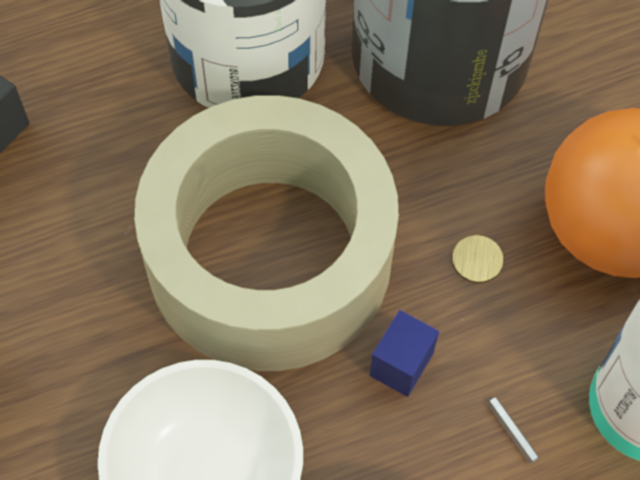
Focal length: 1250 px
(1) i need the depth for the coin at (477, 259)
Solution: 22.1 inches
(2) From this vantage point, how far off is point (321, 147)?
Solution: 21.1 inches
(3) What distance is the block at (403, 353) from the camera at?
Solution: 20.3 inches
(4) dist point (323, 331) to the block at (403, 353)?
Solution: 1.4 inches
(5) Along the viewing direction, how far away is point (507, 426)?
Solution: 20.7 inches
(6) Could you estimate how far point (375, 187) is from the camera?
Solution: 20.6 inches
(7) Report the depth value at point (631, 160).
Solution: 20.1 inches
